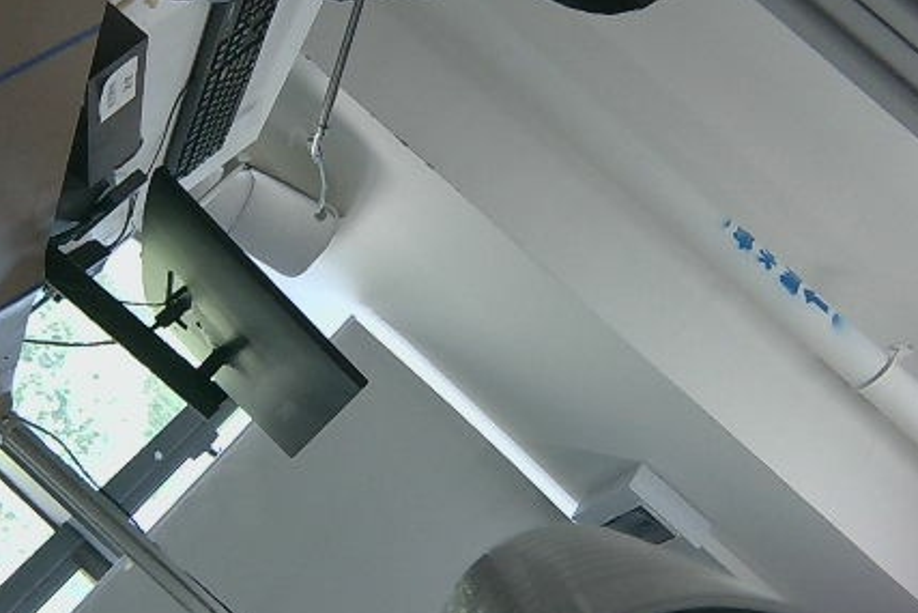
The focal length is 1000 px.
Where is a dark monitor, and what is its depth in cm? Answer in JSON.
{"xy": [250, 336], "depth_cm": 115.3}
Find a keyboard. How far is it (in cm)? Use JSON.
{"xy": [235, 31], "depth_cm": 129.5}
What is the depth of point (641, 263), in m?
2.483
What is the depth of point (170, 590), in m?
1.340
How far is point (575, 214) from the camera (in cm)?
248.4
